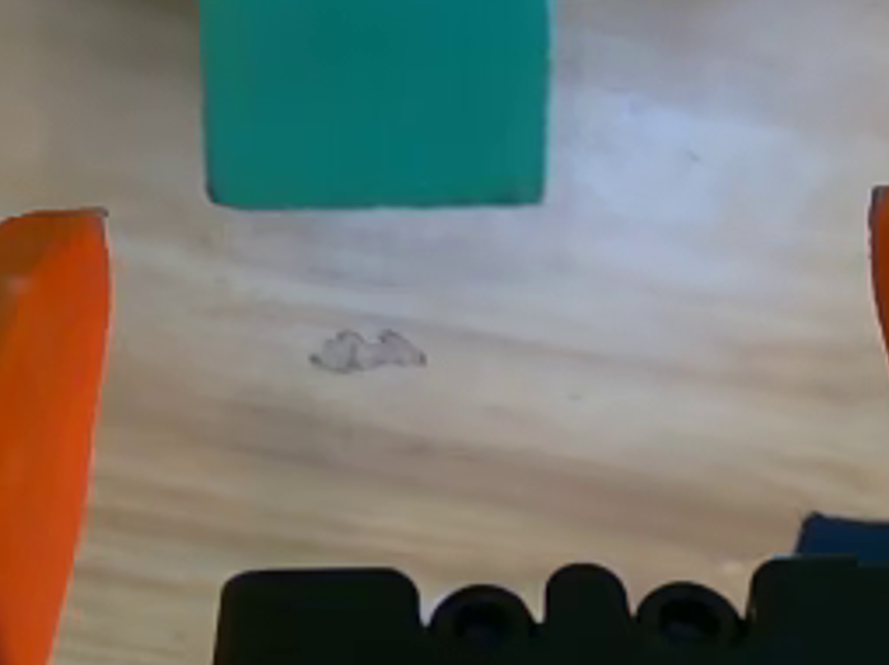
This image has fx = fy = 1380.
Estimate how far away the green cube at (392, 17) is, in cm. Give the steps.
Real size ≈ 3.9 cm
Edge pixels: (201, 17), (551, 17)
Size in pixels = 551 − 201 = 350 px
Distance = focal length × real size / size in pixels = 1380 × 3.9 / 350 = 15.4 cm
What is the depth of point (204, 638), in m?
0.235
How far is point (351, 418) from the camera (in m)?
0.220
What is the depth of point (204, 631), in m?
0.234
